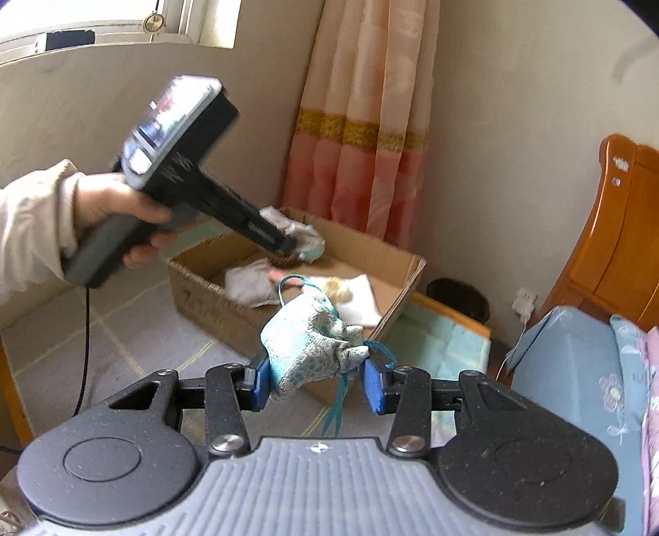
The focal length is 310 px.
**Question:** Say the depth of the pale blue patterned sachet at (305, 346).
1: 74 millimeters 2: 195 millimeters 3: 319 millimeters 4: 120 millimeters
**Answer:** 4

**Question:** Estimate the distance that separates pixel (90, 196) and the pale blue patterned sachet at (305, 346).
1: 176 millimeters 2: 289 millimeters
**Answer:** 1

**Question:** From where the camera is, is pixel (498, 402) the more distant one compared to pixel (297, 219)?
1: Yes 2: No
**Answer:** 2

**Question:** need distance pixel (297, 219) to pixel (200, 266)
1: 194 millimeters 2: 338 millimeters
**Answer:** 1

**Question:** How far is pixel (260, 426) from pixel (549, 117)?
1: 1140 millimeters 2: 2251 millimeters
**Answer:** 1

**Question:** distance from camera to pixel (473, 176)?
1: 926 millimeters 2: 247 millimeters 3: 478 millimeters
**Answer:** 1

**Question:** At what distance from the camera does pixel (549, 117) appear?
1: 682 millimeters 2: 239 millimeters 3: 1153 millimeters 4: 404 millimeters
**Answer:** 1

